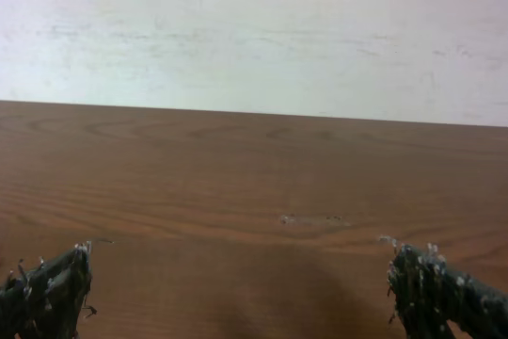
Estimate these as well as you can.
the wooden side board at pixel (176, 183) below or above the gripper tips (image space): Above
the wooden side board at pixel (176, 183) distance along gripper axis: 296 mm
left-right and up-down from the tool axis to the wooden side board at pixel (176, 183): Left 79 mm; down 119 mm
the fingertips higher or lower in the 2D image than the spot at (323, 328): Higher
